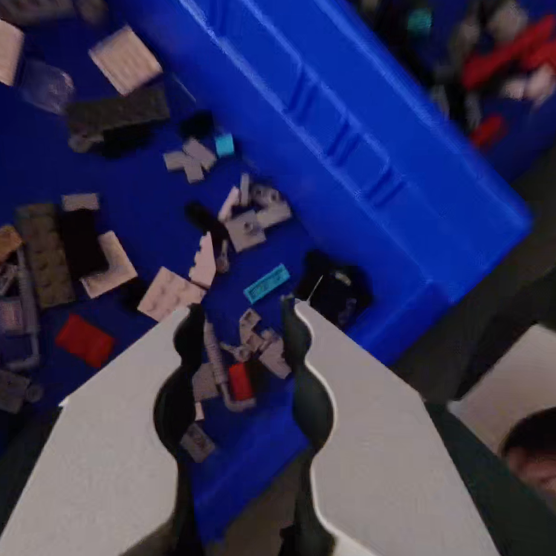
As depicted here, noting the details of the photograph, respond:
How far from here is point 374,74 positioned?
0.170 m

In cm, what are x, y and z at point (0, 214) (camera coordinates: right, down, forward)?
(-13.0, -2.6, 22.7)

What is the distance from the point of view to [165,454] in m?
0.078

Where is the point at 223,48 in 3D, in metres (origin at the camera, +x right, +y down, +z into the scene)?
(-0.023, -0.089, 0.216)

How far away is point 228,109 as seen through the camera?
0.800 ft

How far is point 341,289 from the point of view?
0.240 meters

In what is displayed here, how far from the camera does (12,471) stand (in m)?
0.073

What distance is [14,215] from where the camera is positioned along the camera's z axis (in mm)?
228

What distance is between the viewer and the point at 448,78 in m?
0.293

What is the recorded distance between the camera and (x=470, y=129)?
0.947 ft

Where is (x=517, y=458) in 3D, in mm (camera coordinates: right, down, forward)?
(102, 80, 204)

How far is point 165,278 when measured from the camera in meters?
0.230
